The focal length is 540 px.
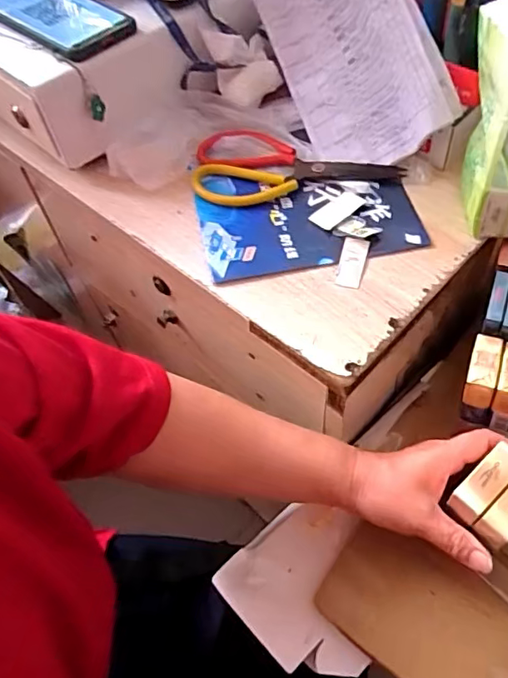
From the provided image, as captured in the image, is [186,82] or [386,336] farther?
[186,82]

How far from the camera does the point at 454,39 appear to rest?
48.8 cm

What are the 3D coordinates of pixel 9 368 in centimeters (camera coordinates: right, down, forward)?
(-12.8, 1.8, 31.4)

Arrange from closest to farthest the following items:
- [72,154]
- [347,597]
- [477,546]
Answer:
1. [477,546]
2. [347,597]
3. [72,154]

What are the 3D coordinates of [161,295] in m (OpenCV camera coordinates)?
(-0.085, -0.041, 0.568)

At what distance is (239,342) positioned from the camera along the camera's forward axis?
495 mm

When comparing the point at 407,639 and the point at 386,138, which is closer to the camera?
the point at 407,639

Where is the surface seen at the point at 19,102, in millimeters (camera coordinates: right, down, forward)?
(-203, -210, 537)

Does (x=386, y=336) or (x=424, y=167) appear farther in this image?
(x=424, y=167)

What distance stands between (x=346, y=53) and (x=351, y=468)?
0.398 meters

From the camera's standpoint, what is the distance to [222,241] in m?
0.496

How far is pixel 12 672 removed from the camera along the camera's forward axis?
263mm

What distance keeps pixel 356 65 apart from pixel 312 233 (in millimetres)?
180

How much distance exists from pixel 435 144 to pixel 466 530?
355mm

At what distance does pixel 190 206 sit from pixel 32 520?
32.2 cm

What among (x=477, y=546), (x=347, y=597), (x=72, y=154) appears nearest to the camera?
(x=477, y=546)

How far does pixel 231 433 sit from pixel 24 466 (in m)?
0.143

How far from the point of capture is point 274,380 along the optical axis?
0.498 meters

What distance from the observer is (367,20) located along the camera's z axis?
504 millimetres

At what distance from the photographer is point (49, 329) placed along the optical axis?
36.4cm

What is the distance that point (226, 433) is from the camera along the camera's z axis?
0.401 m

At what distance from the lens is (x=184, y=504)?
0.680 metres

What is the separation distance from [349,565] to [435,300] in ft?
0.771
